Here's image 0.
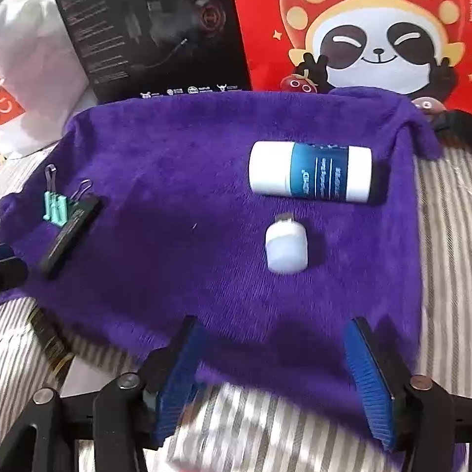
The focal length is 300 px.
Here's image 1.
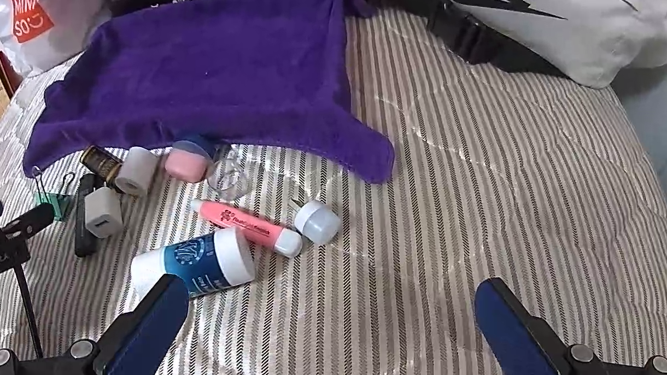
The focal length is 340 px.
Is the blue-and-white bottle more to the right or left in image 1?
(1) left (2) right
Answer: 1
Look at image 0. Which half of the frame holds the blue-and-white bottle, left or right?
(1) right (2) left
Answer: 1
